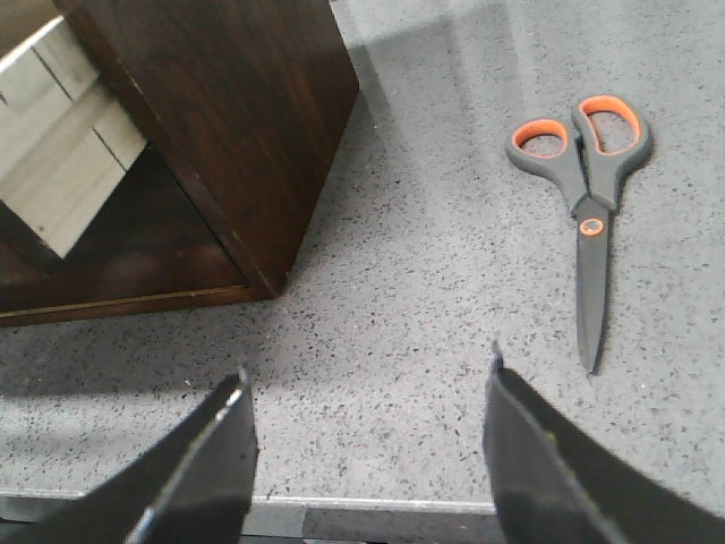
Determine whether the spot at (279, 489) is located at a distance greater than 10 cm from the camera.
Yes.
Camera-to-scissors at (583, 193) range?
Looks like 29.6 cm.
Going by depth from the camera, is the spot at (78, 122) the nearer one relative to the wooden cabinet at (228, 113)?
Yes.
please estimate depth for the spot at (156, 137)
24.8 cm from the camera.
What is the distance between the spot at (156, 137) and the wooden cabinet at (228, 113), measured point to point?
Somewhere around 5.5 cm.
Could you check which is nearer to the camera, the spot at (659, 496) or the spot at (334, 436)?
The spot at (659, 496), I think.
From this vantage point, how far off is the spot at (457, 447)?
Maybe 22.9 cm.
